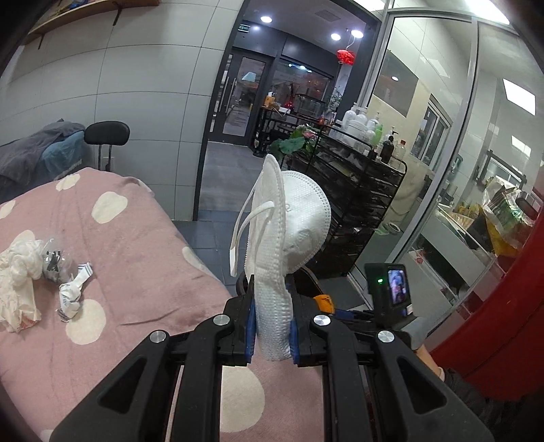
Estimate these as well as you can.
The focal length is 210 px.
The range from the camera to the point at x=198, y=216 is 1.534 m.
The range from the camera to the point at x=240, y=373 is 0.145 m.
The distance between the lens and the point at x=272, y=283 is 0.095 m.
